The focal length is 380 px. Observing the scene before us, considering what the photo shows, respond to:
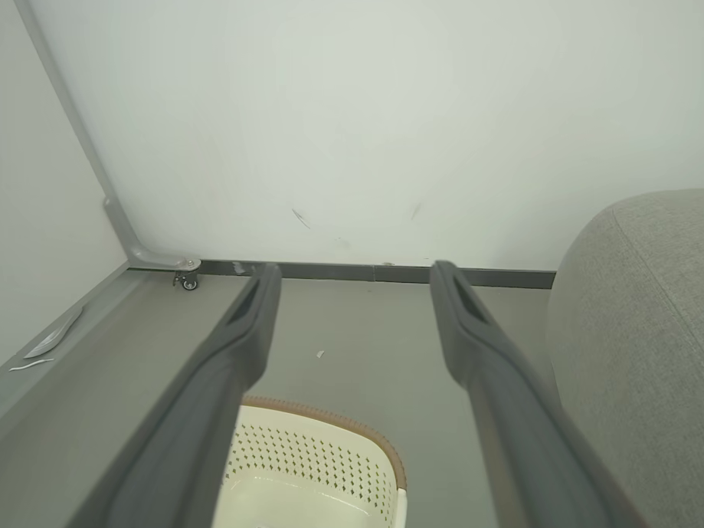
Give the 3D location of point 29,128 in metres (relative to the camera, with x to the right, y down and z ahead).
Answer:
(-0.642, -0.271, 0.705)

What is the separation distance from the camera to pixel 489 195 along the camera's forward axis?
714 millimetres

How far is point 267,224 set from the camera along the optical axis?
86.5 cm

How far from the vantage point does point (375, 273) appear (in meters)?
0.876

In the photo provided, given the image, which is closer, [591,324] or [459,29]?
[591,324]

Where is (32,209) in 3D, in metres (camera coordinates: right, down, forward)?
(-0.645, -0.110, 0.721)

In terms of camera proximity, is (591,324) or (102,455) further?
(102,455)

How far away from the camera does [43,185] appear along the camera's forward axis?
739 millimetres

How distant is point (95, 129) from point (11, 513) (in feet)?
2.428

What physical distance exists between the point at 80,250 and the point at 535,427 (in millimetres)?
1005

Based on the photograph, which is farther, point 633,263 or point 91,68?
point 91,68

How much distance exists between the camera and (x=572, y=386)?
42.6 cm

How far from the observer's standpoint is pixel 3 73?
0.652 m

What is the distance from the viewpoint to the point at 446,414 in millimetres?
608

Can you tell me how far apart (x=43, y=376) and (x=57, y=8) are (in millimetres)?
744

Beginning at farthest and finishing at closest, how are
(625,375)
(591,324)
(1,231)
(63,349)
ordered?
(63,349) → (1,231) → (591,324) → (625,375)

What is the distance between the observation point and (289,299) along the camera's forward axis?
87.9cm

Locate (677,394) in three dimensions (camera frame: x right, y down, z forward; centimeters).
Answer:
(22.8, 9.1, 26.8)

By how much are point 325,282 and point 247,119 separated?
0.406 meters

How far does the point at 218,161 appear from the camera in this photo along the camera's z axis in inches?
31.35

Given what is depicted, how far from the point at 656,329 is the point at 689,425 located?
81 mm

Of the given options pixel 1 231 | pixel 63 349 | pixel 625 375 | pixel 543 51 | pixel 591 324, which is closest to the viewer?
pixel 625 375

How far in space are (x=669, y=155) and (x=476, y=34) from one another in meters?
0.364
